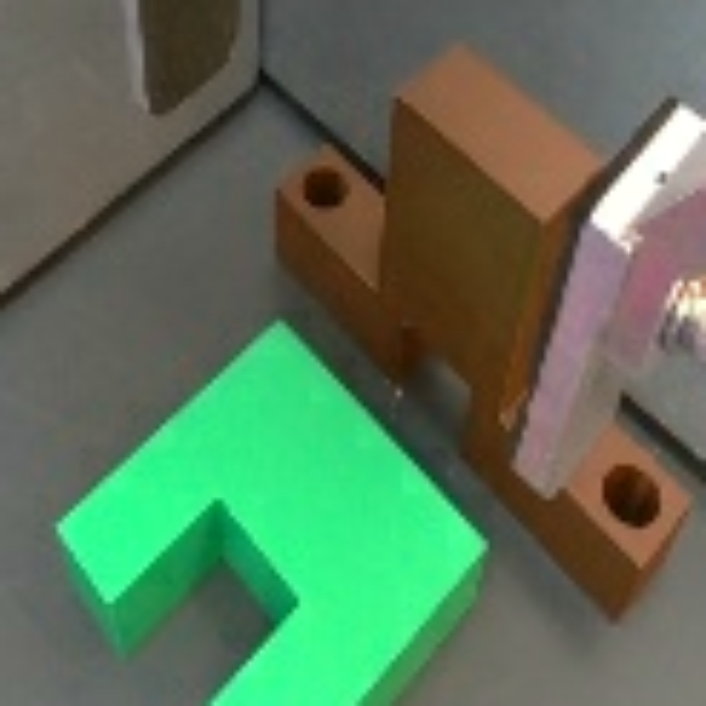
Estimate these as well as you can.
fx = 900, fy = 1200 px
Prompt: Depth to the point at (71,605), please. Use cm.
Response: 30.5

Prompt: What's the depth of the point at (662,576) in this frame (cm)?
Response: 32.6

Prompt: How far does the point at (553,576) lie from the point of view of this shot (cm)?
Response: 32.3

